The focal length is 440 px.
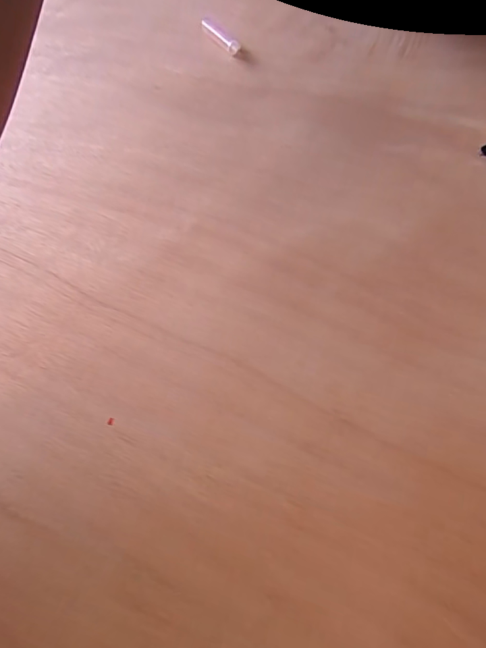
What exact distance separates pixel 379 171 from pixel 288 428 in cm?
19.2

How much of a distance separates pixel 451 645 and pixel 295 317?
15.9 centimetres

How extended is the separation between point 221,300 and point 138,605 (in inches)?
6.06

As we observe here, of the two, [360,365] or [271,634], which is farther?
[360,365]

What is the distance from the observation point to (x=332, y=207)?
0.289m

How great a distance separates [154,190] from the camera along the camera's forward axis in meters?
0.301

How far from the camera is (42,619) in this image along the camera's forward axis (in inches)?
7.14

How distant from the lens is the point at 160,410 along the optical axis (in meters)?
0.226

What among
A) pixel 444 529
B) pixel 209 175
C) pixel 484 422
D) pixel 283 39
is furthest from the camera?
pixel 283 39

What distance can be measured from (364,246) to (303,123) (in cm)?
12.4

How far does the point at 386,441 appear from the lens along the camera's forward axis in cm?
21.3

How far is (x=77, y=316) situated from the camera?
254mm

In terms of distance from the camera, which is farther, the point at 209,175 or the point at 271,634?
the point at 209,175

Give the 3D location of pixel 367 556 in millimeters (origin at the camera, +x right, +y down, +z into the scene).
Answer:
(54, 100, 189)

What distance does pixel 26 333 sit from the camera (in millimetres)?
250

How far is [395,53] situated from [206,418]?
358mm

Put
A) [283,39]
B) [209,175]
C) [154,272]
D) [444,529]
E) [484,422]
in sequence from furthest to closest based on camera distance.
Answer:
1. [283,39]
2. [209,175]
3. [154,272]
4. [484,422]
5. [444,529]

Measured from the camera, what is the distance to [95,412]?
8.86 inches

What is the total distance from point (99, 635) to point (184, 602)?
0.118 ft

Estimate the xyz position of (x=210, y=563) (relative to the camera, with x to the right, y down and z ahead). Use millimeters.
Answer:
(-14, 104, 191)

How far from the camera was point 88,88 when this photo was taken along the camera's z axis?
36.5cm

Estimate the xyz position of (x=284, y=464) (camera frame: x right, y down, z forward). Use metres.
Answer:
(0.020, 0.067, 0.209)
